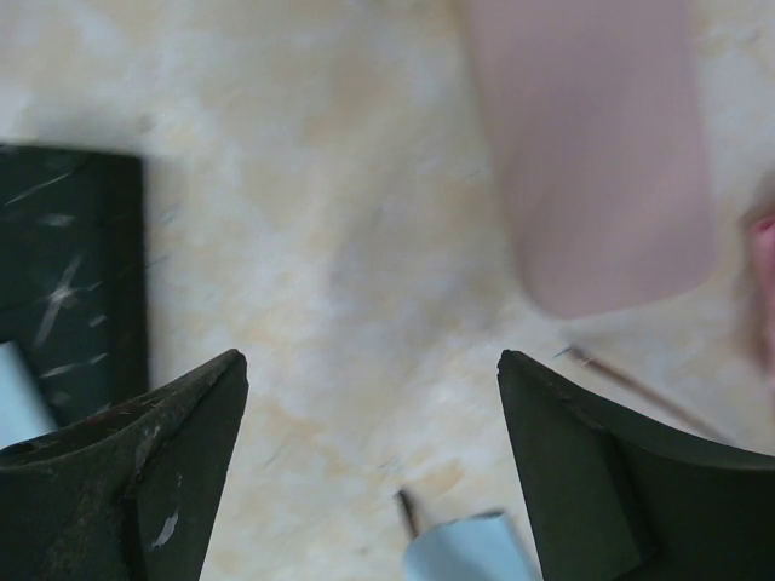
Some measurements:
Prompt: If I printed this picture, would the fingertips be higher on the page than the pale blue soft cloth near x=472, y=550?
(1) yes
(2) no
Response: 1

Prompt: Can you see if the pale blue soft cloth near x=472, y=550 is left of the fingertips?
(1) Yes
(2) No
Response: 2

